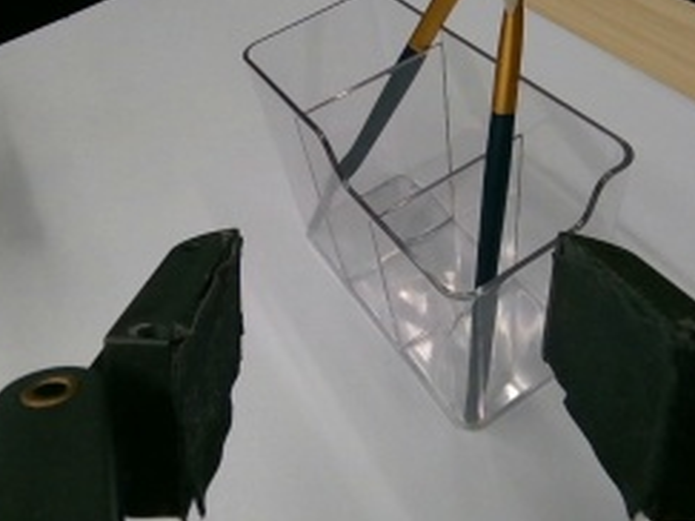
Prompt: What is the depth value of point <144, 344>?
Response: Roughly 6.7 centimetres

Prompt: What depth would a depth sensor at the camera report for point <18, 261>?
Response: Roughly 32.2 centimetres

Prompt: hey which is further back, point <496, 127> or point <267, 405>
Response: Point <267, 405>

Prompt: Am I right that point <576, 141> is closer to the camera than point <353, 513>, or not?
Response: Yes

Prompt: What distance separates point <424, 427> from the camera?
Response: Roughly 23.1 centimetres

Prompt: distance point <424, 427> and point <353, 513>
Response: Roughly 3.9 centimetres

